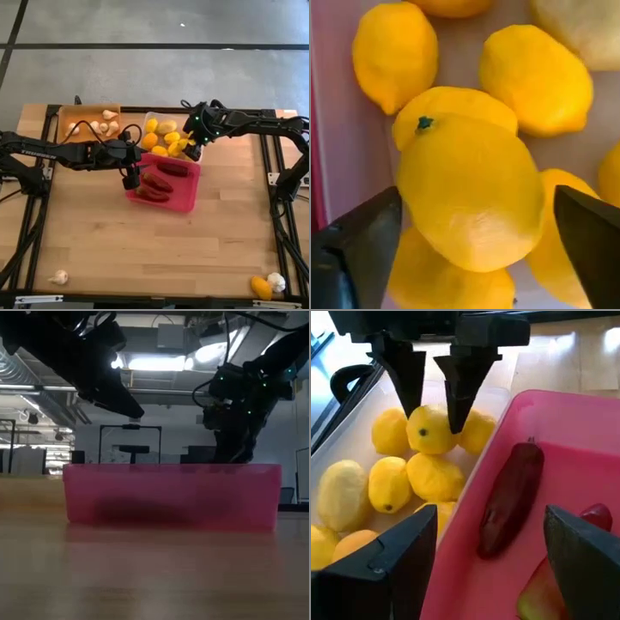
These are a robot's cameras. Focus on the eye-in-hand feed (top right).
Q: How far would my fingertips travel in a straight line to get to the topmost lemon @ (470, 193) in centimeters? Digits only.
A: 2.5
